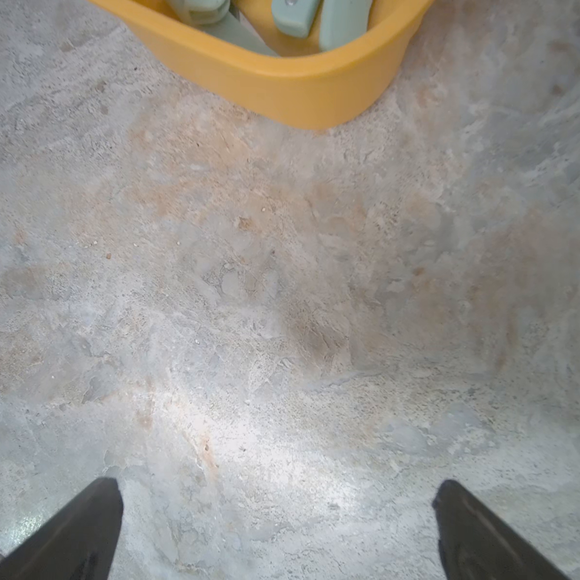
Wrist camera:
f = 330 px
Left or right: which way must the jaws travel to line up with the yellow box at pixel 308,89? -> right
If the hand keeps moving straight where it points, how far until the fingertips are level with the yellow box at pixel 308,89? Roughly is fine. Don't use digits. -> seventy-eight millimetres
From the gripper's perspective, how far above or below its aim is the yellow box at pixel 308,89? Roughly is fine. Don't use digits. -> one hundred one millimetres up
